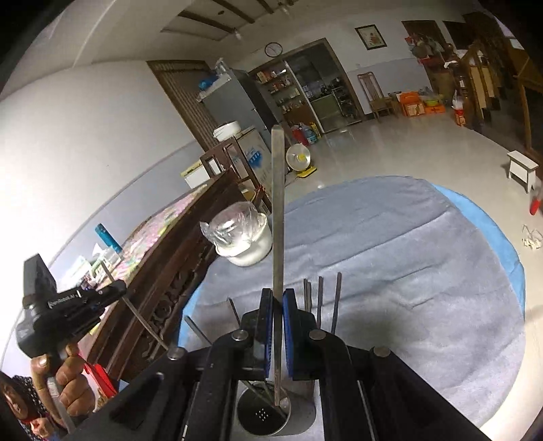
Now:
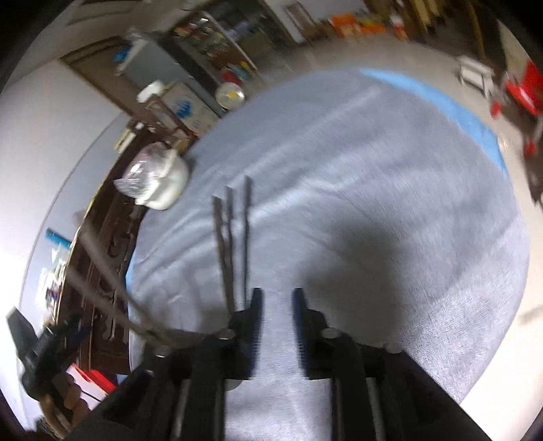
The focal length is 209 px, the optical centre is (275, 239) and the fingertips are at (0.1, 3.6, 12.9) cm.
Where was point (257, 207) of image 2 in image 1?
[344, 301]
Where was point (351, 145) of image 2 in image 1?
[422, 270]
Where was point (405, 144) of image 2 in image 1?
[460, 274]
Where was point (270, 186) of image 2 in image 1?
[357, 287]
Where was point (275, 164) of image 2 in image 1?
[362, 269]
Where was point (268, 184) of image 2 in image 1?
[355, 284]
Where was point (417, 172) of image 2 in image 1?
[463, 300]
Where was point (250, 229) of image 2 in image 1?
[337, 319]
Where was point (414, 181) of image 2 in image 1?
[460, 307]
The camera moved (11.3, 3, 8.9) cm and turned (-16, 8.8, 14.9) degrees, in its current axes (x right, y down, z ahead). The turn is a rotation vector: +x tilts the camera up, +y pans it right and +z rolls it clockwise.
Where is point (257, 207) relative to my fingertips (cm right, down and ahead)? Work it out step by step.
Same point in image 1: (344, 301)
Lens distortion: too large to triangulate
Estimated depth ≈ 31.5 cm
Right of the camera = (x - centre x) · depth / focal length = (257 - 275) · 31.5 / 209 = -2.7 cm
Down from the camera = (y - centre y) · depth / focal length = (207 - 239) · 31.5 / 209 = -4.8 cm
Offset = (right, down, depth) - fingertips = (-2.7, -4.8, 31.5) - (0.1, 3.6, 12.9) = (-2.8, -8.4, 18.6) cm
Would the fingertips close on that exact spot? no
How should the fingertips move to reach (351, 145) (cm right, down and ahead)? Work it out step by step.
Same point in image 1: (422, 270)
Lens distortion: too large to triangulate
Estimated depth ≈ 26.9 cm
Right of the camera ≈ 11.1 cm
Down from the camera ≈ -13.8 cm
Offset = (right, down, depth) - fingertips = (11.1, -13.8, 26.9) - (0.1, 3.6, 12.9) = (11.0, -17.4, 14.0) cm
Would the fingertips close on that exact spot? no
